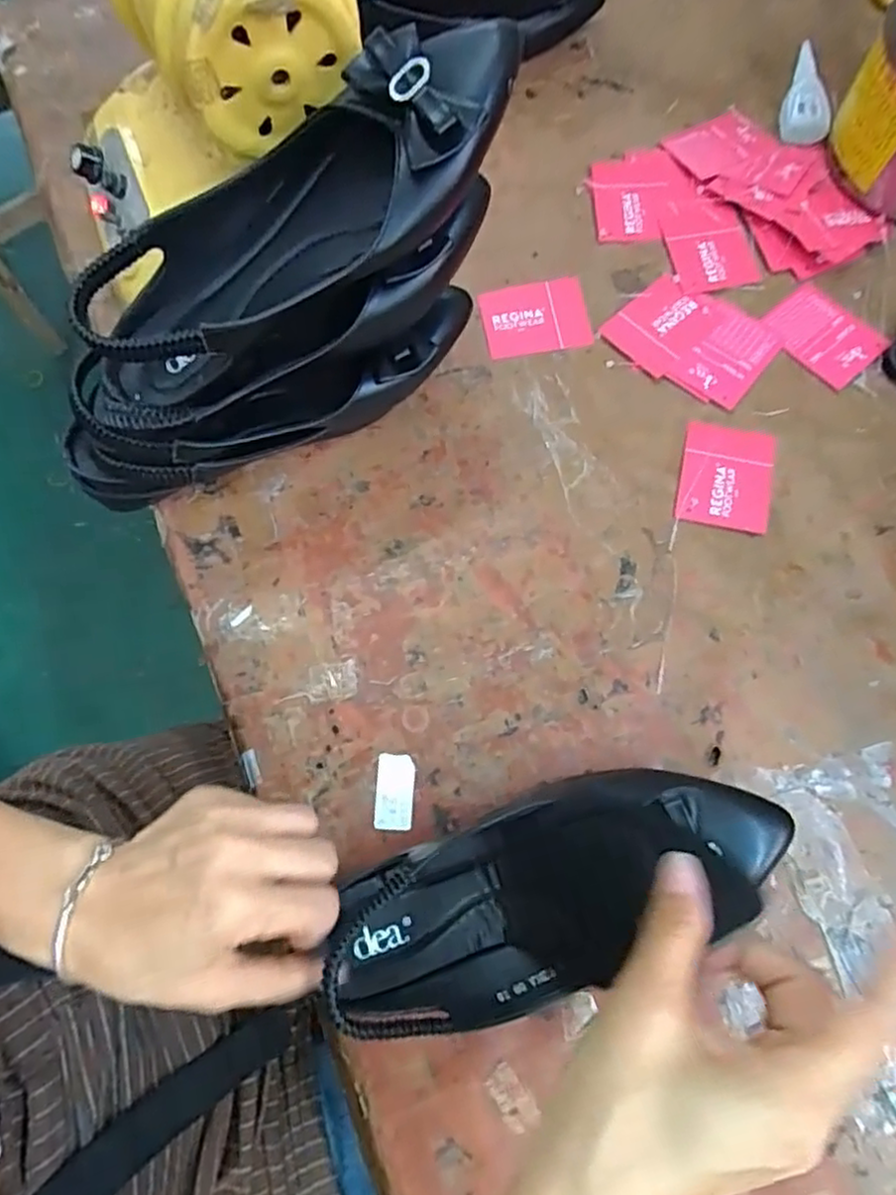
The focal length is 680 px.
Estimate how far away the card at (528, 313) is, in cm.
47.3
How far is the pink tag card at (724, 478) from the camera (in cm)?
43.2
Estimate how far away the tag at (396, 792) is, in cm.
37.8
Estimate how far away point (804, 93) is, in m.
0.504
